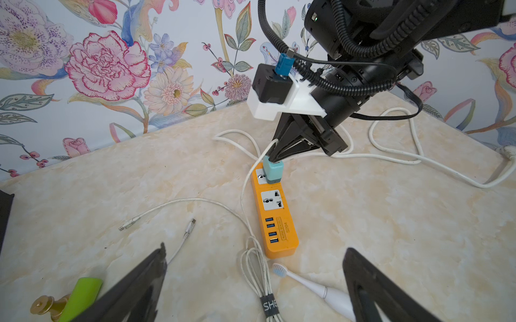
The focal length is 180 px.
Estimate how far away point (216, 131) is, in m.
0.482
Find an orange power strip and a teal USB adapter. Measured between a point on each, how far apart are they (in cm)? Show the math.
Orange power strip: pixel (274, 220), depth ≈ 28.9 cm
Teal USB adapter: pixel (273, 169), depth ≈ 30.7 cm
Gap across the image ≈ 7.4 cm
Depth gap = 30.7 - 28.9 = 1.8 cm
Total distance = √(gap across the image² + depth gap²) = √(7.4² + 1.8²) = 7.6 cm
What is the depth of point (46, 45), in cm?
33.2
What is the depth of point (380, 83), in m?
0.195
